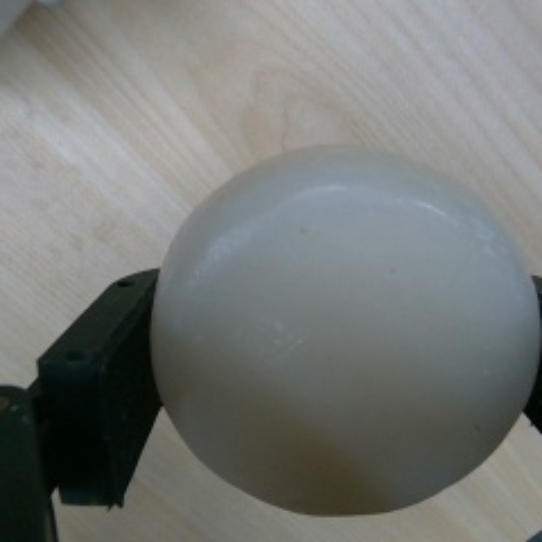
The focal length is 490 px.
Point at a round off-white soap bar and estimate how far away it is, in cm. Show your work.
Location: (346, 324)
Opposite edges: (152, 330), (538, 330)
Size in pixels = 538 − 152 = 386 px
Actual size ≈ 6.3 cm
Distance from the camera = focal length × actual size / size in pixels = 490 × 6.3 / 386 = 8.0 cm
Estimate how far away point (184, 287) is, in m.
0.076
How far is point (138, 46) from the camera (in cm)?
15.9
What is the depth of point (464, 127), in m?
0.173
